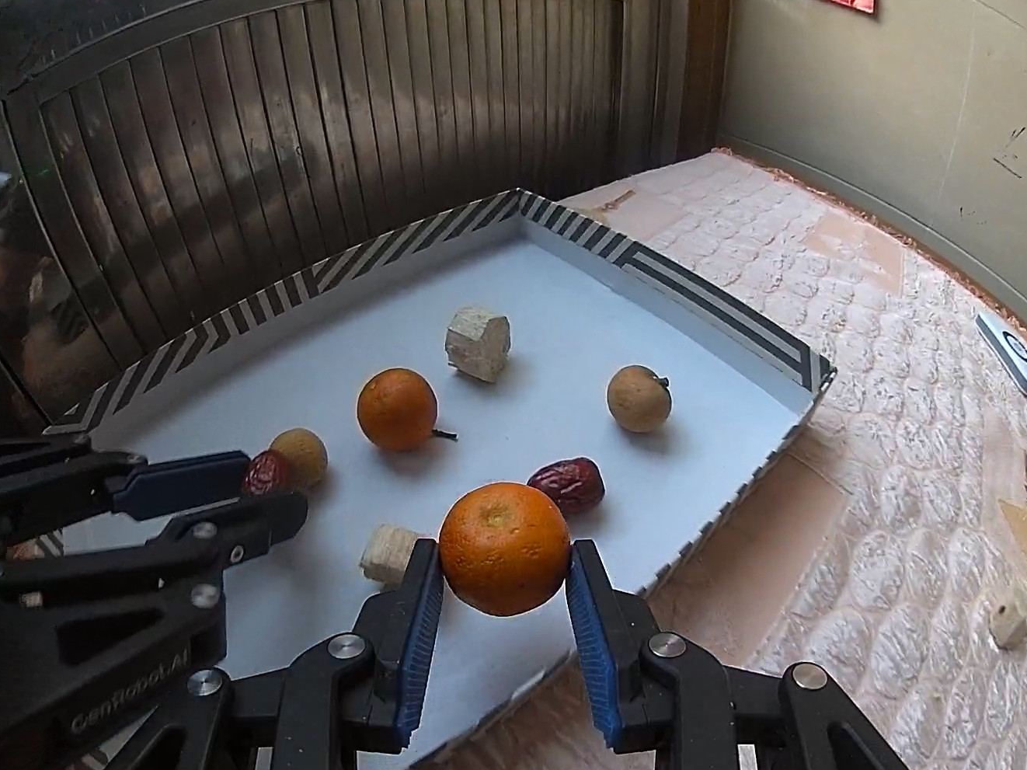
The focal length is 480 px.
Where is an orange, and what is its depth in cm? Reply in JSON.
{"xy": [502, 535], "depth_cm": 10.8}
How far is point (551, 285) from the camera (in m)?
0.268
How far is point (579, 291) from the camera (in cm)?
26.3
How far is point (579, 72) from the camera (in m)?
0.432
